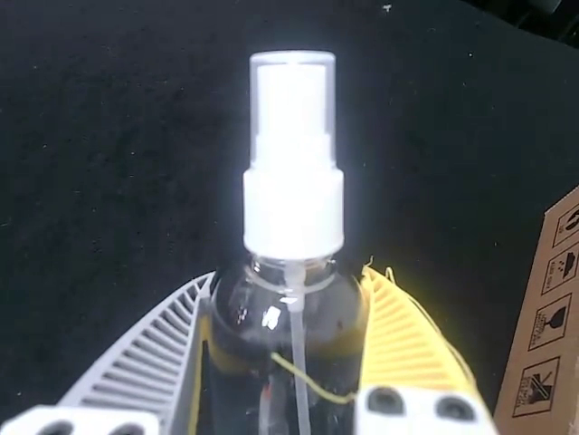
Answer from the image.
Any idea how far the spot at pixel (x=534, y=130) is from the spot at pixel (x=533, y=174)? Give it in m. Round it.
0.04
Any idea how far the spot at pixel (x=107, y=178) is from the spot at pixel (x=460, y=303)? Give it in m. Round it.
0.20
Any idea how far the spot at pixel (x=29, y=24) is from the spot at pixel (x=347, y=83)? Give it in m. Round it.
0.21
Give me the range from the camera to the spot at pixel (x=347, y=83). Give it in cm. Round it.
28
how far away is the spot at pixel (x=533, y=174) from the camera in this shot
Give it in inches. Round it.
10
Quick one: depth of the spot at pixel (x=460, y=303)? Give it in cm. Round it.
21
